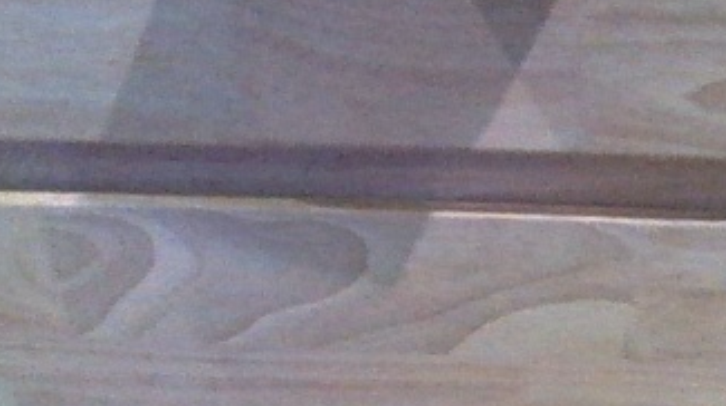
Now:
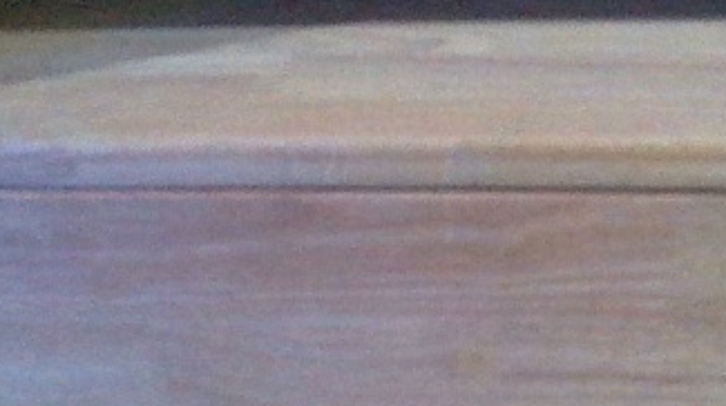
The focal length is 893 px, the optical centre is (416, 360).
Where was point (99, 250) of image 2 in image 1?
out of view
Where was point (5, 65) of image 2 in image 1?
out of view
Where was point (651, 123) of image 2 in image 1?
out of view
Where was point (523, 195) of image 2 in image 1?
out of view
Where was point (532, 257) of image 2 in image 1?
out of view
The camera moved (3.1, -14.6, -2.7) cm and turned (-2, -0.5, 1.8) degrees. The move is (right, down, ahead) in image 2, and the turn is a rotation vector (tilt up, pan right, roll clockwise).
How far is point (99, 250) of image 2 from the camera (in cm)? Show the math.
Same point in image 1: out of view, so can't triangulate
Depth ≈ 33.3 cm
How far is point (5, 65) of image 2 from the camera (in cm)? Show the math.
Same point in image 1: out of view, so can't triangulate
Depth ≈ 41.0 cm
